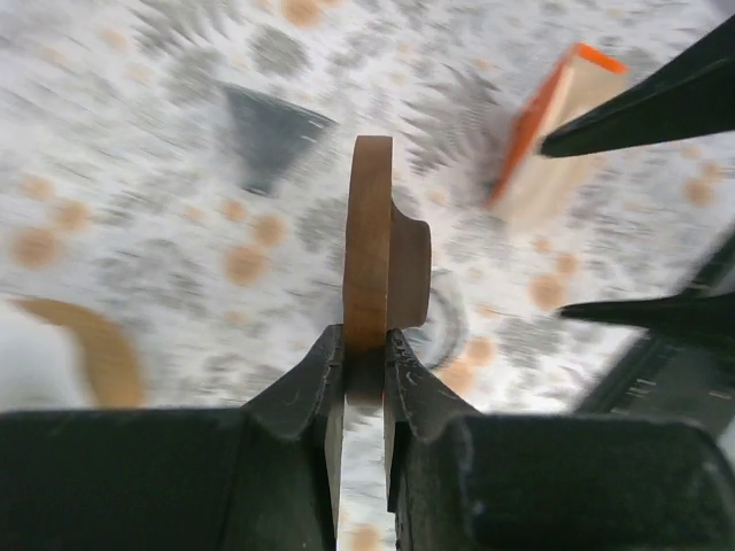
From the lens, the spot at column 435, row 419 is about 7.5 centimeters away.
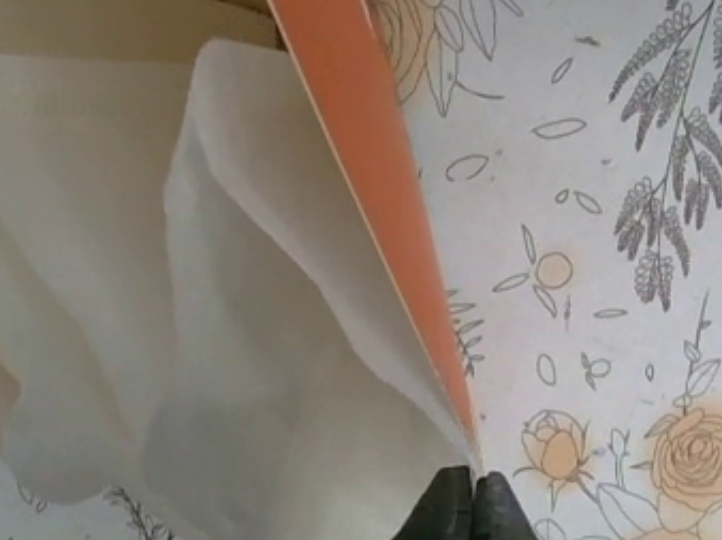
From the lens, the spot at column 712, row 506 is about 21.1 centimeters away.
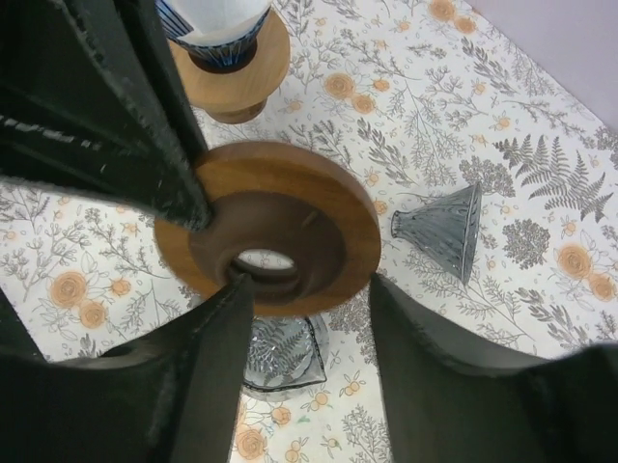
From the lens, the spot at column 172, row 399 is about 6.4 centimeters away.
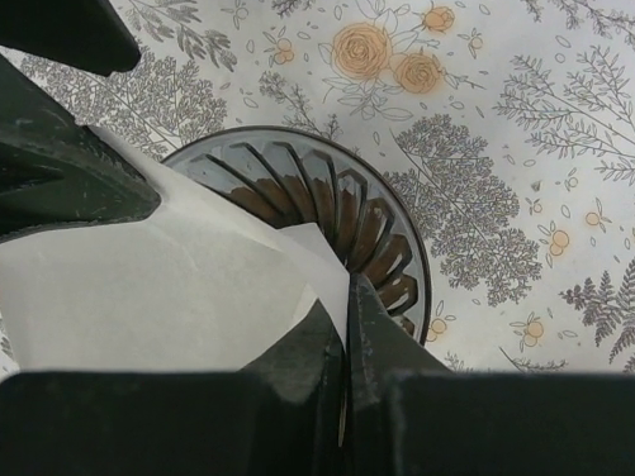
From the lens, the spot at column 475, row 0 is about 31.8 centimeters away.
